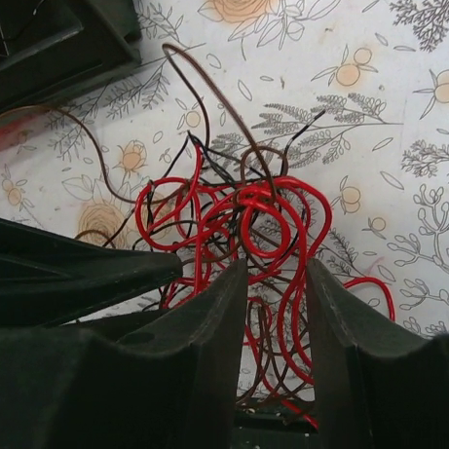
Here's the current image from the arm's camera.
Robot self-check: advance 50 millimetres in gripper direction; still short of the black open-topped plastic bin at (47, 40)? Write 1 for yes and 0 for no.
1
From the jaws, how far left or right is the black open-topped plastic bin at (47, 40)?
11.4 centimetres to the left
